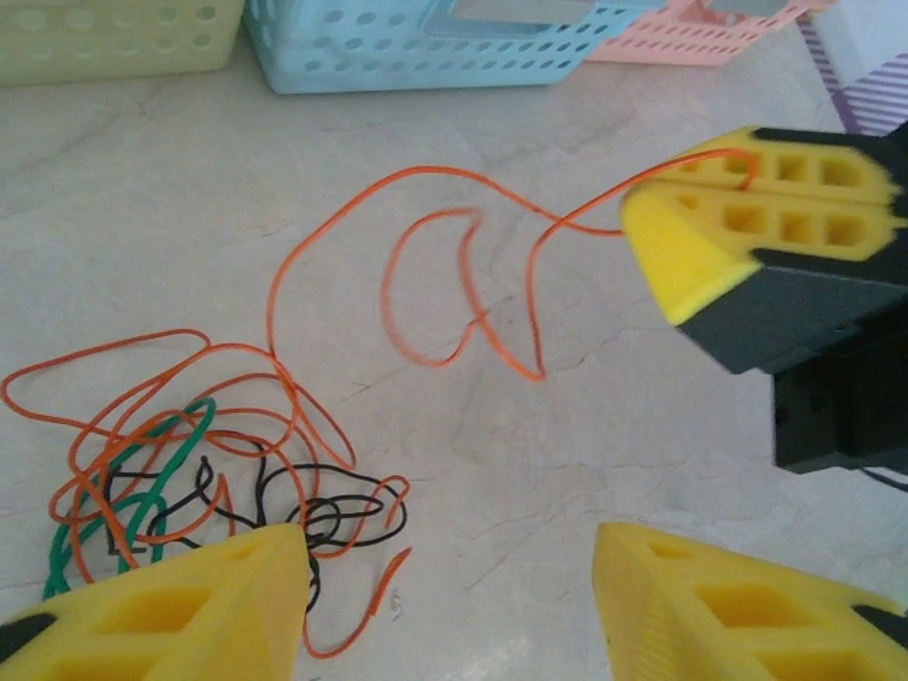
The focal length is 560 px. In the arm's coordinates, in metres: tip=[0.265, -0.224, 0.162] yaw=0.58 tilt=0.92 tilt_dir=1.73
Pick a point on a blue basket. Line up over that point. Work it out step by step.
Blue basket: pixel (317, 46)
Where the gripper would land: (270, 551)
Error right in the image ≈ -0.011 m, after correcting for the viewing angle (in raw pixels, the point is right of the landing spot)
Error up in the image ≈ 0.203 m
Image right, in the arm's axes = (cos(yaw), sin(yaw)) = (cos(0.58), sin(0.58)) = (0.836, 0.548)
Image up, in the arm's axes = (-sin(yaw), cos(yaw)) = (-0.548, 0.836)
Move = error right × image right + error up × image up = -0.011 × (0.836, 0.548) + 0.203 × (-0.548, 0.836) = (-0.120, 0.164) m
New position = tip + move = (0.265, -0.224) + (-0.120, 0.164) = (0.145, -0.060) m
Length of the move = √((-0.120)² + 0.164²) = 0.203 m
Lined up before moving (within 0.02 m)? 0.203 ≥ 0.02, so no
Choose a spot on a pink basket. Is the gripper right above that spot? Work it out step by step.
Pink basket: pixel (685, 34)
Where the gripper would land: (270, 551)
Error right in the image ≈ 0.236 m
Error up in the image ≈ 0.334 m
Image right, in the arm's axes = (cos(yaw), sin(yaw)) = (cos(0.58), sin(0.58)) = (0.836, 0.548)
Image up, in the arm's axes = (-sin(yaw), cos(yaw)) = (-0.548, 0.836)
Move = error right × image right + error up × image up = 0.236 × (0.836, 0.548) + 0.334 × (-0.548, 0.836) = (0.014, 0.409) m
New position = tip + move = (0.265, -0.224) + (0.014, 0.409) = (0.279, 0.185) m
Length of the move = √(0.014² + 0.409²) = 0.409 m
Lined up (within 0.02 m)? 0.409 ≥ 0.02, so no
